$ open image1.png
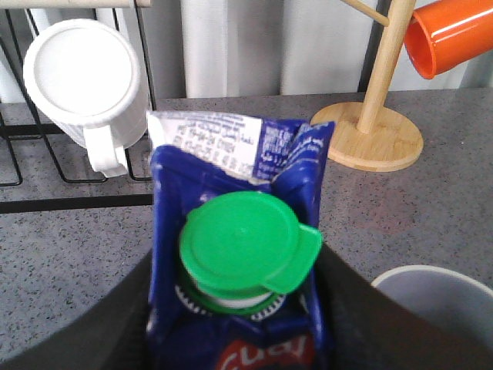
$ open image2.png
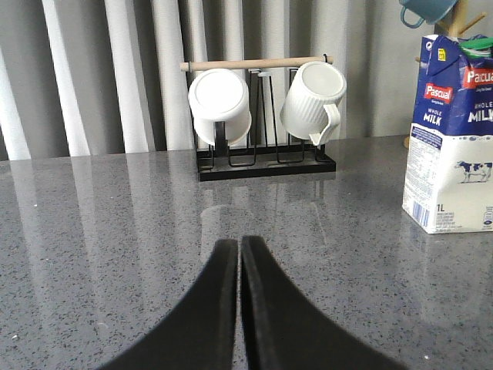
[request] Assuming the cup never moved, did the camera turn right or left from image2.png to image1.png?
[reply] Right
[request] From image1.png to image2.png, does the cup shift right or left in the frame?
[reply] Right
